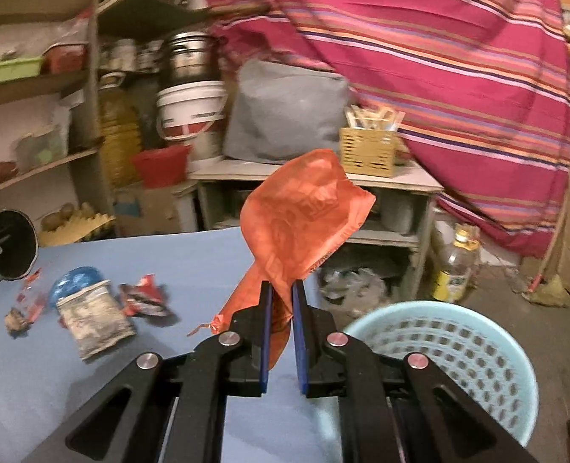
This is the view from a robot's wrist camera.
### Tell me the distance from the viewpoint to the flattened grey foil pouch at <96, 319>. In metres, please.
0.27 metres

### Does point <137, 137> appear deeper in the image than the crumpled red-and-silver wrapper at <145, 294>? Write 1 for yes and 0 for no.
1

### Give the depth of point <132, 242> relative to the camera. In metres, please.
0.51 metres

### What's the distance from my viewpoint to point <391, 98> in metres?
0.86 metres

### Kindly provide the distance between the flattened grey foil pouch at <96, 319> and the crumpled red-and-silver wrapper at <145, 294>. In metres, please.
0.08 metres

